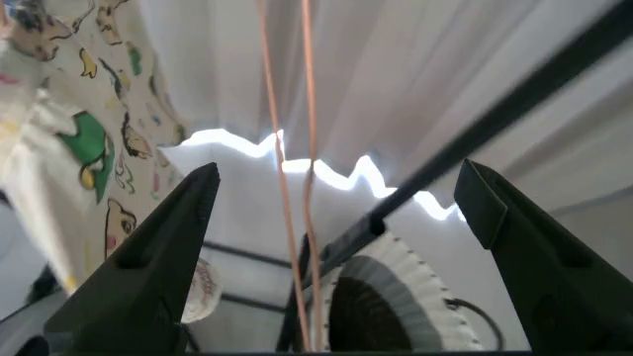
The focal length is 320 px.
Question: distance the spot at (x=385, y=251) and the spot at (x=395, y=82)
Options: 43 cm | 13 cm | 7 cm | 24 cm
Answer: 43 cm

Question: Say the depth of the spot at (x=395, y=82).
Options: 80 cm | 46 cm | 27 cm
Answer: 80 cm

Question: depth of the spot at (x=269, y=17)
Options: 35 cm | 71 cm | 145 cm
Answer: 71 cm

Question: Can you tell if the spot at (x=472, y=273) is closer to the camera than the spot at (x=385, y=251)?
Options: Yes | No
Answer: No

